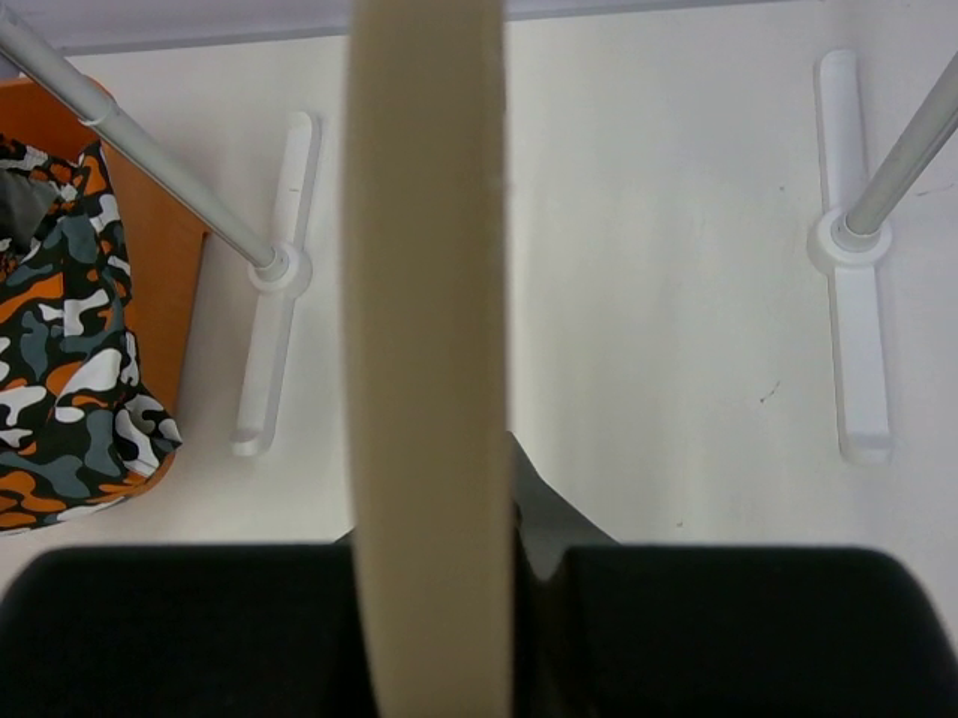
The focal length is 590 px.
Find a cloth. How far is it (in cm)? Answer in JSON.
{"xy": [87, 440], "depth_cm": 37.2}
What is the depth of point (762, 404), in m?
0.478
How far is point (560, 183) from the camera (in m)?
0.570
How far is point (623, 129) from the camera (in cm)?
57.4
